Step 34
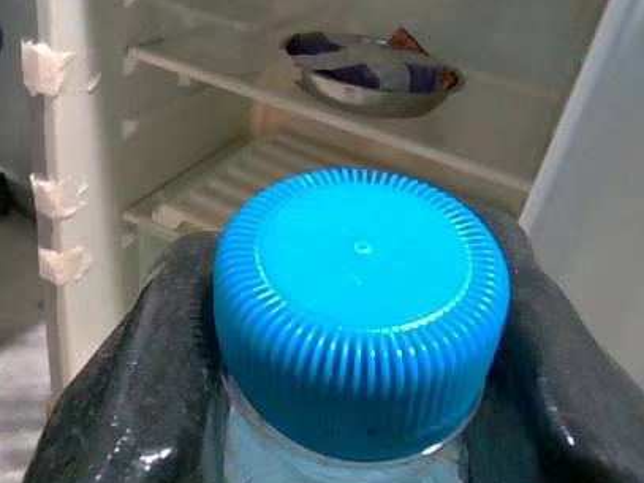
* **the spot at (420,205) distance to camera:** 0.076 meters
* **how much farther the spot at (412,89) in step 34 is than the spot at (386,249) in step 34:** 0.473 meters
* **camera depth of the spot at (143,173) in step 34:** 0.678 meters
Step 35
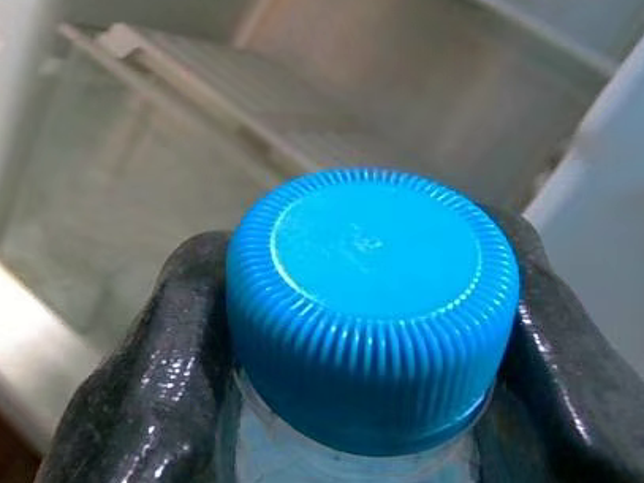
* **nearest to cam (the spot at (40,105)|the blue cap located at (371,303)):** The blue cap located at (371,303)
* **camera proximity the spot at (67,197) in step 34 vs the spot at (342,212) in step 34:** The spot at (342,212) in step 34
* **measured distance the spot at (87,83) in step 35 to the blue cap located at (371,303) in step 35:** 0.498 meters
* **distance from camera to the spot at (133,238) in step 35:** 0.519 meters
